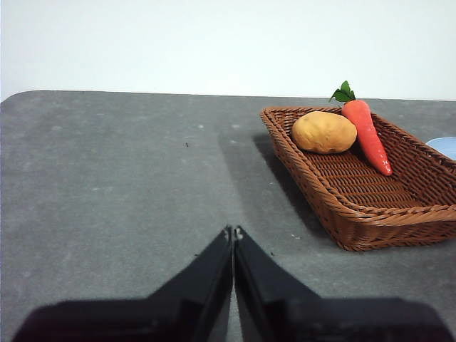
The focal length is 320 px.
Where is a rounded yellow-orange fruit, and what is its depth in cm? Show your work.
Pixel: (320, 132)
Edge pixels: (292, 126), (355, 139)
Apparent span = √((355 - 292)² + (139 - 126)²) = 64 px
Actual span ≈ 9.2 cm
Distance = focal length × actual span / apparent span = 320 × 9.2 / 64 = 46.0 cm
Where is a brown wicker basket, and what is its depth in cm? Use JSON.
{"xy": [368, 209], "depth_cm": 27.5}
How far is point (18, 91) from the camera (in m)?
0.671
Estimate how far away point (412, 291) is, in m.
0.286
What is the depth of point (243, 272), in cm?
9.7
